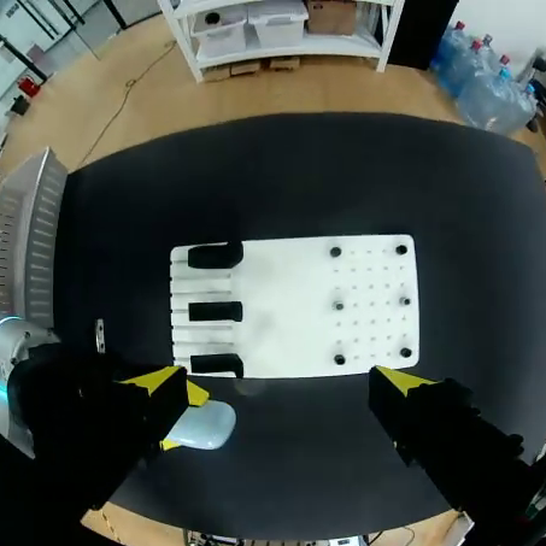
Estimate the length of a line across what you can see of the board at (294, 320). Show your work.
Real size: about 15.7 cm
Edge pixels: (291, 239), (297, 376)
Apparent size = sqrt((297 - 291)^2 + (376 - 239)^2) = 137 px
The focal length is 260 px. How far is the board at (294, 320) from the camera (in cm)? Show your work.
Distance from the camera = focal length * real size / apparent size = 260 * 15.7 / 137 = 29.8 cm
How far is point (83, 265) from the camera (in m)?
0.31
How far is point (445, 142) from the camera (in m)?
0.29
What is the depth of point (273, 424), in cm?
27.9
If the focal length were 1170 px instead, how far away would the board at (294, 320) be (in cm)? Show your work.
Distance from the camera = focal length * real size / apparent size = 1170 * 15.7 / 137 = 134.1 cm
